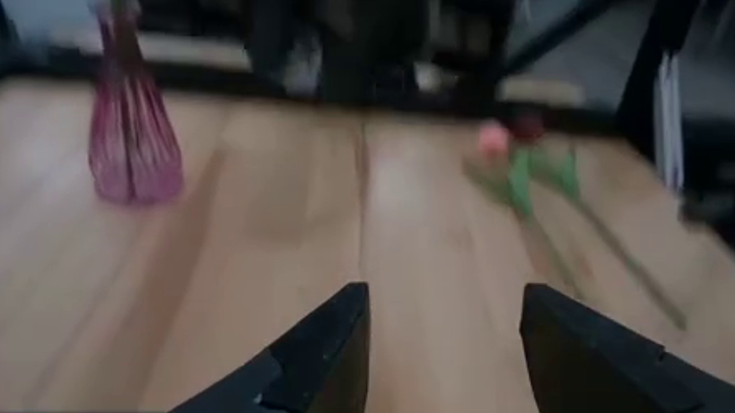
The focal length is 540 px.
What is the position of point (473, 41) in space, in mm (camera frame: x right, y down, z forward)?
(61, -94, 303)

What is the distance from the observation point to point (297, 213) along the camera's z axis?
443mm

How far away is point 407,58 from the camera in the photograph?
0.956 feet

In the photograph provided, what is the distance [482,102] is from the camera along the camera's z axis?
0.652m

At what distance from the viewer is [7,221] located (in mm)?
398

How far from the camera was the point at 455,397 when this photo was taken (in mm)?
299

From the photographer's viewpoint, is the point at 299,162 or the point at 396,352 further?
the point at 299,162

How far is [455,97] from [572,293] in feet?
1.076

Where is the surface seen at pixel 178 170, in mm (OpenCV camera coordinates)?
(-155, -30, 453)

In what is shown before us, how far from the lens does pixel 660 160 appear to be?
59.3cm

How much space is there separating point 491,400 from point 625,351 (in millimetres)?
247

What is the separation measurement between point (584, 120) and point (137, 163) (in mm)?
515

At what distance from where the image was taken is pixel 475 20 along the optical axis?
295 mm

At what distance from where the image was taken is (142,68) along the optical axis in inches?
15.97

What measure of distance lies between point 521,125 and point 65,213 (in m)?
0.464

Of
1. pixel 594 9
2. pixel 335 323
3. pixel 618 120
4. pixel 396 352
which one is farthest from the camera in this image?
pixel 618 120

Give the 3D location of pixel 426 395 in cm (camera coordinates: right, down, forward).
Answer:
(3.4, 10.8, 29.9)

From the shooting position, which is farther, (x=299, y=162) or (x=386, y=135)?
(x=386, y=135)

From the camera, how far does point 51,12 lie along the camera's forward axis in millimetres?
2156

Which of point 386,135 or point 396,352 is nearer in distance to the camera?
point 396,352

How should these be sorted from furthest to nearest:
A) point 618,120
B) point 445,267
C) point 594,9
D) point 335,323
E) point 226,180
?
point 618,120 → point 594,9 → point 226,180 → point 445,267 → point 335,323

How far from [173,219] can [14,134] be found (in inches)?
8.23

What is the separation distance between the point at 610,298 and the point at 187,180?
360 millimetres
